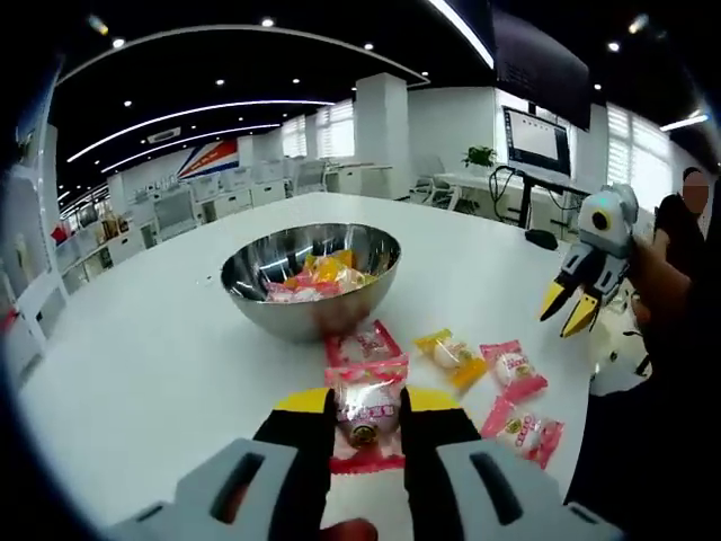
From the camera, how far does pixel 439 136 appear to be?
414.6cm

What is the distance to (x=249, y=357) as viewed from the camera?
0.758 ft

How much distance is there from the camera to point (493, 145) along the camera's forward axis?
3580mm

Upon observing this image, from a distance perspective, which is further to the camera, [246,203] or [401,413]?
[246,203]

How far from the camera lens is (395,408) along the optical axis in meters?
0.095

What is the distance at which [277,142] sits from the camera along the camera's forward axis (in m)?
5.838

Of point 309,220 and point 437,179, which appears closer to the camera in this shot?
point 309,220

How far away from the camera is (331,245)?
0.335 metres

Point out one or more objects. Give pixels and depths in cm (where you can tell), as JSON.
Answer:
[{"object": "yellow-wrapped marshmallow", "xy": [453, 354], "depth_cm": 20.5}, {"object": "shiny steel bowl", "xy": [312, 289], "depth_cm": 24.7}, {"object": "pink-wrapped marshmallow", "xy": [367, 411], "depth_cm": 9.4}, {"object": "wall screen", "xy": [540, 142], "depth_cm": 62.9}, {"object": "white round table", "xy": [136, 360]}]

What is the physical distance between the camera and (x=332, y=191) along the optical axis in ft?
9.447

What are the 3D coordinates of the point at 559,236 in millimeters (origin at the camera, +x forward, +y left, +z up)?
(2758, -2941, 594)

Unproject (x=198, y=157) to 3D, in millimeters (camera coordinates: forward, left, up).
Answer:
(5279, 5233, 3623)

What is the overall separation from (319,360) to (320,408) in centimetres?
15.5

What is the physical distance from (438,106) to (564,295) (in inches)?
204.93

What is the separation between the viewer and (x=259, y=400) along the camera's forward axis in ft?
0.603

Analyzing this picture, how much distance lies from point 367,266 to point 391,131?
164.68 inches

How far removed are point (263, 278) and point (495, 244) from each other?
1.572 ft

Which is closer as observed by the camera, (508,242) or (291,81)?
(508,242)
